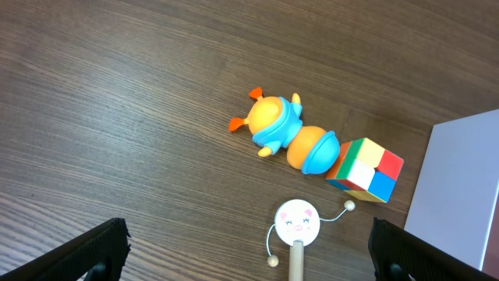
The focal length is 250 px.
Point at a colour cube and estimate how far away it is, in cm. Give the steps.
Position in the image: (362, 174)
Opposite edges: (353, 196), (378, 145)
Span in the image = √((378 − 353)² + (196 − 145)²) = 57 px
Actual span ≈ 6.3 cm
Depth = focal length × actual span ÷ span in the image = 250 × 6.3 ÷ 57 = 27.6 cm
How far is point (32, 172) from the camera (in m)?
0.254
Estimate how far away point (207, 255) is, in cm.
26.6
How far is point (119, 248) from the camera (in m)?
0.090
